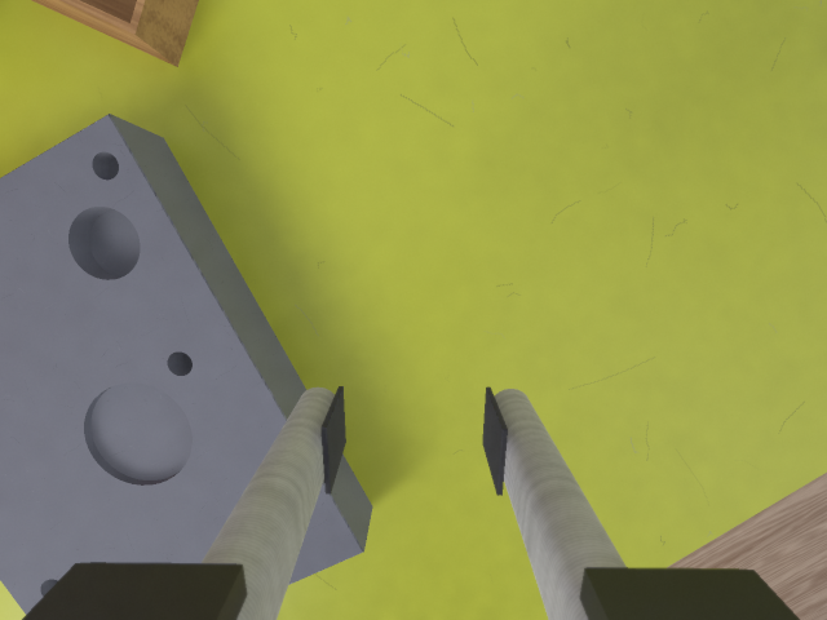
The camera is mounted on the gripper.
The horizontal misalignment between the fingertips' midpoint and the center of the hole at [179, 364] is 3.8in.
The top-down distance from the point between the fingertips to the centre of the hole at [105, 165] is 5.4in.
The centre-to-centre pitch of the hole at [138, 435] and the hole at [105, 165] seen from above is 4.2in.
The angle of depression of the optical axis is 81 deg.
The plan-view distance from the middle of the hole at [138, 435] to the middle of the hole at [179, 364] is 1.5in.
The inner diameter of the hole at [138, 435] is 1.8in.
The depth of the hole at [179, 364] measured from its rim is 0.4in.
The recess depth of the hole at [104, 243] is 0.4in.
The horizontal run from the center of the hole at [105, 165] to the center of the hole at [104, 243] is 1.1in.
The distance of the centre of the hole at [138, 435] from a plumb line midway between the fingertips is 4.8in.
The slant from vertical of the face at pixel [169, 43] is 0 deg.
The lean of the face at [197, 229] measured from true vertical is 0 deg.
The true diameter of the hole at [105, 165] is 0.4in.
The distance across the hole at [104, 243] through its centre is 1.1in.
